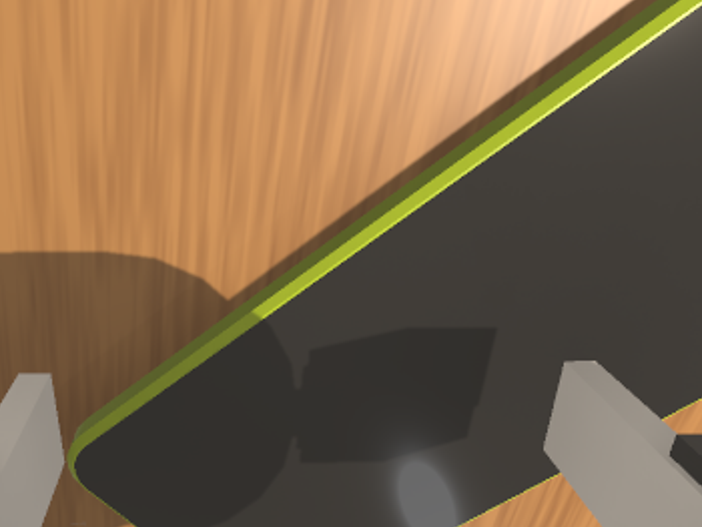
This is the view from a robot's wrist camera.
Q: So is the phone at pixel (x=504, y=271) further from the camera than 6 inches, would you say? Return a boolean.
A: False
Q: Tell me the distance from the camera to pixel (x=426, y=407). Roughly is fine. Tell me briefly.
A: Measured from the camera, pixel (x=426, y=407) is 5 inches away.
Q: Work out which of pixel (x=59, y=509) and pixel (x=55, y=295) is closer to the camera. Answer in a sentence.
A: Comparing pixel (x=59, y=509) and pixel (x=55, y=295), the smaller distance from the camera belongs to pixel (x=55, y=295).
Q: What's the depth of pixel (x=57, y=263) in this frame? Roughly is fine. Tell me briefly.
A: The range from the camera to pixel (x=57, y=263) is 4 inches.
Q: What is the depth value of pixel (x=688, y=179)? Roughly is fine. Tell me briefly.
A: Along the camera's viewing axis, pixel (x=688, y=179) is 4 inches out.
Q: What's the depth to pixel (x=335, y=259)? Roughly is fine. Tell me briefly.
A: The camera is separated from pixel (x=335, y=259) by 4 inches.
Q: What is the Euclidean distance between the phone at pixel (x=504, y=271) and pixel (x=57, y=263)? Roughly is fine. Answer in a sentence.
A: The Euclidean distance from the phone at pixel (x=504, y=271) to pixel (x=57, y=263) measures 3 inches.
